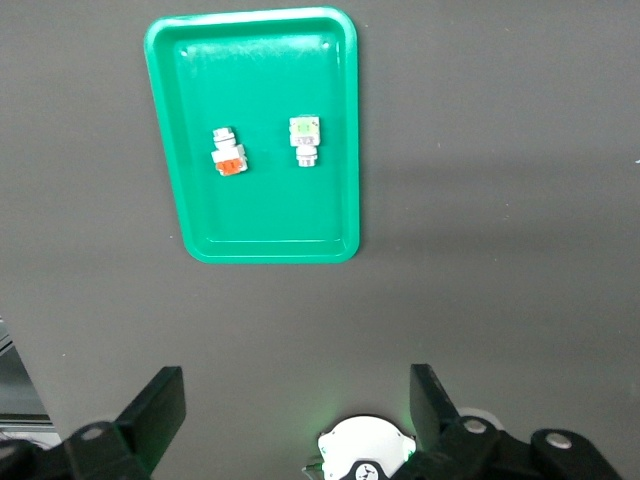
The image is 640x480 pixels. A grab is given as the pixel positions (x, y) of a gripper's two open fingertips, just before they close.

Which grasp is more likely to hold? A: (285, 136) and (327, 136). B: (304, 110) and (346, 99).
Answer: A

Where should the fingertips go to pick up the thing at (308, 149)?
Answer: [[285, 139], [327, 139]]

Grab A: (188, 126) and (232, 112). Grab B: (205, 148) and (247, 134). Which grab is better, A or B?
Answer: B

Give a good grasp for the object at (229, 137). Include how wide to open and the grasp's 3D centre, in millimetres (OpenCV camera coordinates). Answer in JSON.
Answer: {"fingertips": [[212, 124], [251, 174]], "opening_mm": 86, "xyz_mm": [-128, -133, 544]}

